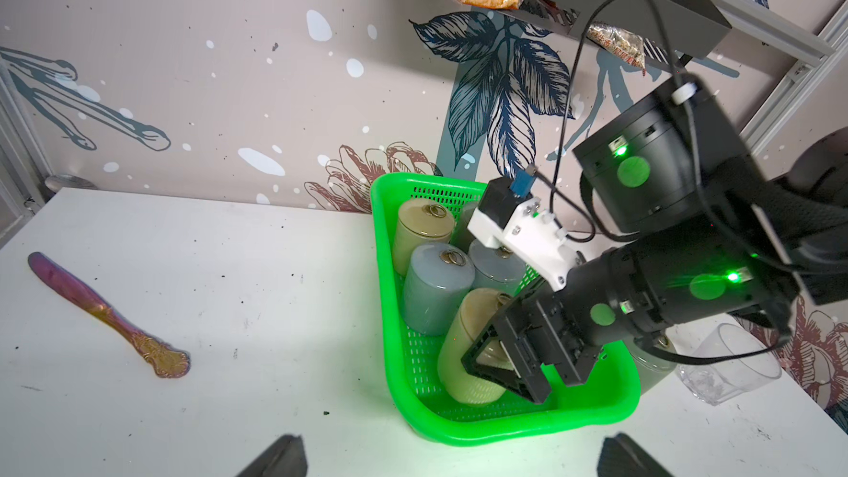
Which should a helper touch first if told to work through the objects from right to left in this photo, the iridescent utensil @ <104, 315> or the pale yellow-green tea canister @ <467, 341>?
the pale yellow-green tea canister

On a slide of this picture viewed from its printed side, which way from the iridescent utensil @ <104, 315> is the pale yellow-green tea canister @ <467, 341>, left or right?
right

